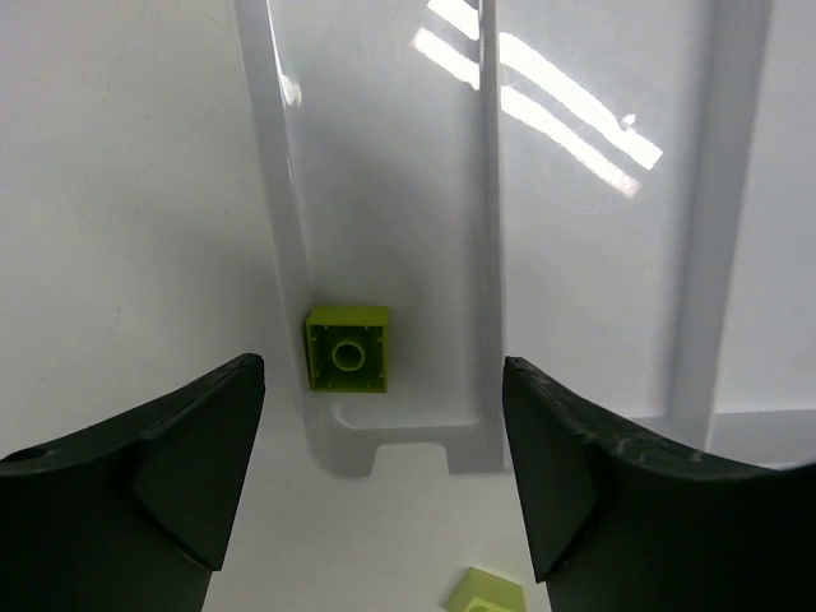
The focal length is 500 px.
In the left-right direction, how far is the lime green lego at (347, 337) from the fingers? 1.5 cm to the left
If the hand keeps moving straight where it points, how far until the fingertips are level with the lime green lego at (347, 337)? About 3.7 cm
